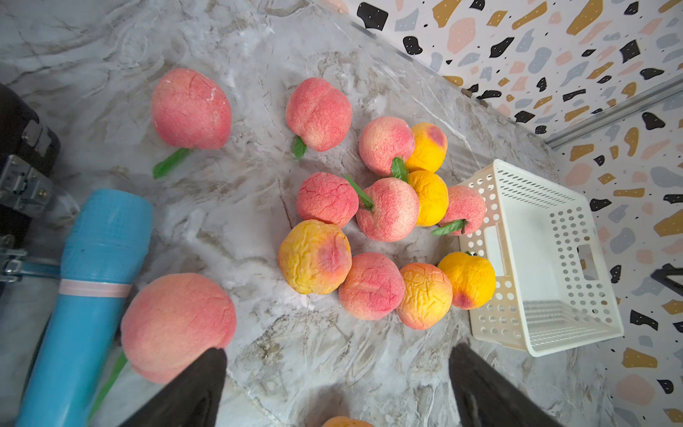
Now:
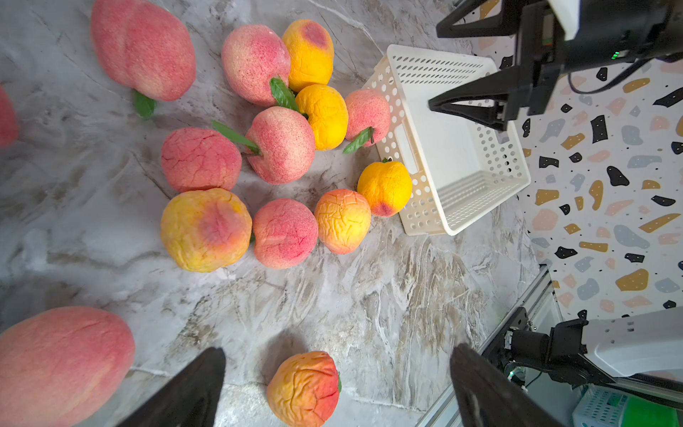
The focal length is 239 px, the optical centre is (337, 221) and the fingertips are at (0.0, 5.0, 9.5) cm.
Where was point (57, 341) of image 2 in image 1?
[199, 299]
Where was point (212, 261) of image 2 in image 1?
[317, 284]
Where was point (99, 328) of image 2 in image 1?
[224, 304]
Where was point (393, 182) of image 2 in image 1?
[480, 276]
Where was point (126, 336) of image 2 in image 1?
[234, 320]
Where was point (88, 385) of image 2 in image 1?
[201, 349]
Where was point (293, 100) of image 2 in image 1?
[406, 177]
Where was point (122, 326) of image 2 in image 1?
[234, 310]
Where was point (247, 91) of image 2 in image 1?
[374, 160]
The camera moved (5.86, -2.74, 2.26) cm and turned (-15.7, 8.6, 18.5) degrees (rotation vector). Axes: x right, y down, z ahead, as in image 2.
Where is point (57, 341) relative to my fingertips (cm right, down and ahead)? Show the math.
Same point in image 1: (199, 299)
Lens distortion: small
Without the rotation = (199, 299) rotated by (15.7, -8.6, -18.5) degrees = (183, 281)
Parallax in x = 183 − 57 = 126 px
Pixels from centre = 183 − 337 = -154 px
Depth = (focal length × move right − pixels from centre × move ahead) / parallax = (239 × 5.86 − (-154) × 2.26) / 126 = (1400.54 − (-348.04)) / 126 = 1748.58 / 126 = 13.9 cm
Right of the camera ≈ -16.3 cm
Down from the camera ≈ 6.5 cm
Offset = (right, down, depth) − fingertips = (-16.3, 6.5, 13.9) − (0.0, 5.0, 9.5) = (-16.3, 1.5, 4.4) cm
Between the fingers? no
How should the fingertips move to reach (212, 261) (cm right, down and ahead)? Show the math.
Same point in image 1: (317, 284)
Lens distortion: small
Without the rotation = (317, 284) rotated by (15.7, -8.6, -18.5) degrees = (292, 227)
Parallax in x = 292 − 212 = 80 px
Pixels from centre = 292 − 337 = -45 px
Depth = (focal length × move right − pixels from centre × move ahead) / parallax = (239 × 5.86 − (-45) × 2.26) / 80 = (1400.54 − (-101.7)) / 80 = 1502.24 / 80 = 18.8 cm
Right of the camera ≈ -9.8 cm
Down from the camera ≈ 2.9 cm
Offset = (right, down, depth) − fingertips = (-9.8, 2.9, 18.8) − (0.0, 5.0, 9.5) = (-9.8, -2.1, 9.3) cm
Between the fingers? no
